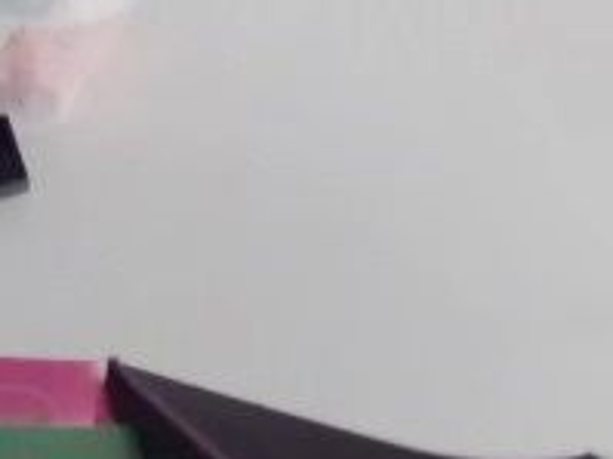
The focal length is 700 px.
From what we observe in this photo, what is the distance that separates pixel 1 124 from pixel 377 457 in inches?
10.07

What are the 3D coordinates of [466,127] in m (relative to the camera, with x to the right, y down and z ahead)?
(0.091, -0.053, 0.379)

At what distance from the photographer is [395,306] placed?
0.341m

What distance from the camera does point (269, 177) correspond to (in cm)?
33.1

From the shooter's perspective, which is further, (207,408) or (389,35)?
(389,35)

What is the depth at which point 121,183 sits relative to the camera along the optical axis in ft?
1.003

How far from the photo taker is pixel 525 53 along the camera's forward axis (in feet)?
1.341

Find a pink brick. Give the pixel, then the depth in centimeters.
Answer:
(7, 389), 9.0 centimeters

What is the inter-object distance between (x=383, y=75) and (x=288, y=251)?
111mm

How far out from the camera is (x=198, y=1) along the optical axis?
340mm

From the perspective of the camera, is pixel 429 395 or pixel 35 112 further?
pixel 429 395

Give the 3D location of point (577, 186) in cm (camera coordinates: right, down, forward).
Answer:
(16.7, -2.3, 40.1)

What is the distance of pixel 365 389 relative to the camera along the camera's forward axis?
12.86 inches

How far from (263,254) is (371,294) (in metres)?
0.057

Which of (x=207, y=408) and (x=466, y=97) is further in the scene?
(x=466, y=97)

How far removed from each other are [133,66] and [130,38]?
15mm

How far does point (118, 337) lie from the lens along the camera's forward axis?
291 millimetres

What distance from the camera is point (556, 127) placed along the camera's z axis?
15.92 inches
